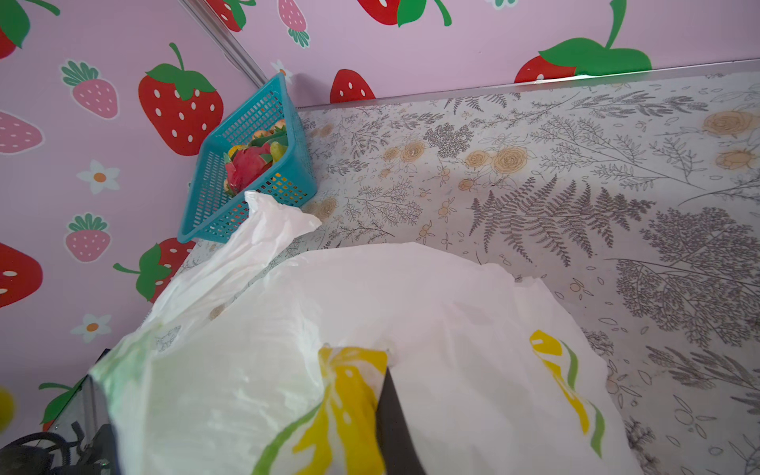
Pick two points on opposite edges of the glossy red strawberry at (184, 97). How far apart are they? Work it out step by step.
True span ≈ 16.3 cm
Edges: (153, 126), (206, 78)
Span in the image = sqrt((206 - 153)^2 + (126 - 78)^2) = 72 px
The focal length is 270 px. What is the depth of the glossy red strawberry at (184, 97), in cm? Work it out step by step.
Distance from the camera = focal length * true span / span in the image = 270 * 16.3 / 72 = 61.1 cm
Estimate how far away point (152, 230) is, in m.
0.642
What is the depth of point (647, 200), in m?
0.240
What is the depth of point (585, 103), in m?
0.314
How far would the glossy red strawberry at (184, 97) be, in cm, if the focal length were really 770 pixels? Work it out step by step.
Distance from the camera = focal length * true span / span in the image = 770 * 16.3 / 72 = 174.3 cm
